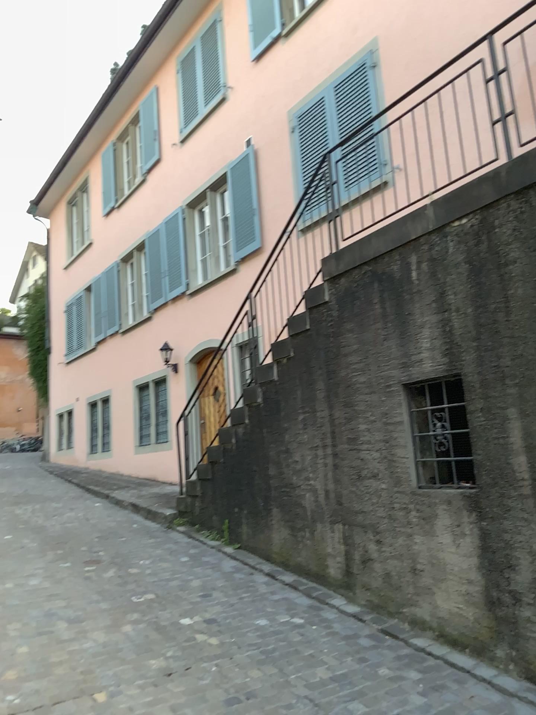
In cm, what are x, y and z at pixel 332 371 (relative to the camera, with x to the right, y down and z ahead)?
(52, 13, 487)

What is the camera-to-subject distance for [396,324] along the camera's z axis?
428 cm

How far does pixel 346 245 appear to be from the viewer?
15.7 feet

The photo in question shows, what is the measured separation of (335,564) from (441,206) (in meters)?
2.84

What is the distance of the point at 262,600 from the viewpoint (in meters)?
4.57

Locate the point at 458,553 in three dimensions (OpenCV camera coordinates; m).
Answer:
(1.19, 1.24, 3.75)

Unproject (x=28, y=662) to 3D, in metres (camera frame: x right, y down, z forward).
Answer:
(-1.39, 1.77, 3.43)

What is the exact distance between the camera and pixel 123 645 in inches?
145

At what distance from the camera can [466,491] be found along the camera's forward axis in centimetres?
370

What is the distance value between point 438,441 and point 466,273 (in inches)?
46.1

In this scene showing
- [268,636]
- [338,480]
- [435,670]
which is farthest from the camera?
[338,480]

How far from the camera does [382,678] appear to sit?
3.35 meters

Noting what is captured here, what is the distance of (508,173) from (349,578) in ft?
10.2

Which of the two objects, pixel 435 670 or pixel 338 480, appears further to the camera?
pixel 338 480

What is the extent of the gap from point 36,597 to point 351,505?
253cm

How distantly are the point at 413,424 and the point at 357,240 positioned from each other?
150cm

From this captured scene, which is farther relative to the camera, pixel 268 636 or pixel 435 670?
pixel 268 636

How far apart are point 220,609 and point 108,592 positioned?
983mm

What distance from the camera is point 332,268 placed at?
4.88 meters

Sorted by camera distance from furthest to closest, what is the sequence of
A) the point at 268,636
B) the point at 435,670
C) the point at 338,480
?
the point at 338,480
the point at 268,636
the point at 435,670

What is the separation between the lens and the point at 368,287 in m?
4.53

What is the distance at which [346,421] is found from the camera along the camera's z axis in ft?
15.5

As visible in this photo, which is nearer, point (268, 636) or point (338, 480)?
point (268, 636)
